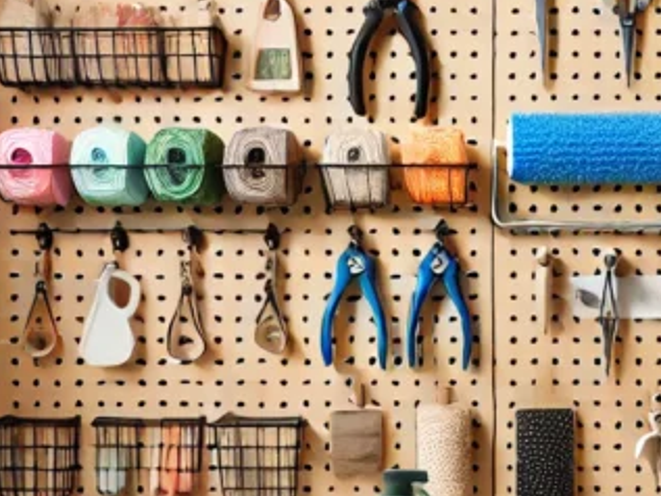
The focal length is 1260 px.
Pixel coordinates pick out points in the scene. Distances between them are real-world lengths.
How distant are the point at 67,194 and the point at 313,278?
0.49 meters

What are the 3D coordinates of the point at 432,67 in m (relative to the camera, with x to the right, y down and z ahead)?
(0.20, -0.35, 2.46)

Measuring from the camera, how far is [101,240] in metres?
2.52

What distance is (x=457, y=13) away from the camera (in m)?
2.47

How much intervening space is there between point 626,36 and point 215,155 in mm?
814

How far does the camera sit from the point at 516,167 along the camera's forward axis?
2296 mm

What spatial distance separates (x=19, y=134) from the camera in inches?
95.9

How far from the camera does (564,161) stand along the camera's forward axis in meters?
2.29

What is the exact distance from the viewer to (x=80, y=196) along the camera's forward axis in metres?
2.47

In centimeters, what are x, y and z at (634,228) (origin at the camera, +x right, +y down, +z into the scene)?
(58, -4, 236)

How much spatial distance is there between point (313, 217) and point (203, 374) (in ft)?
1.22

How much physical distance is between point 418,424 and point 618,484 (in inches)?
16.0

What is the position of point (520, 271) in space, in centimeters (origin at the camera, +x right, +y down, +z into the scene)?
(37, 5, 241)

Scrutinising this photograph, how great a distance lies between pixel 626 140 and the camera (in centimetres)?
227

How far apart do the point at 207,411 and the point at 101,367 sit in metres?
0.22

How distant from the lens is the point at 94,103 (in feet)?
8.34

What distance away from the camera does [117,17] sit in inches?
97.5

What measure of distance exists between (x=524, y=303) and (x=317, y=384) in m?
0.43
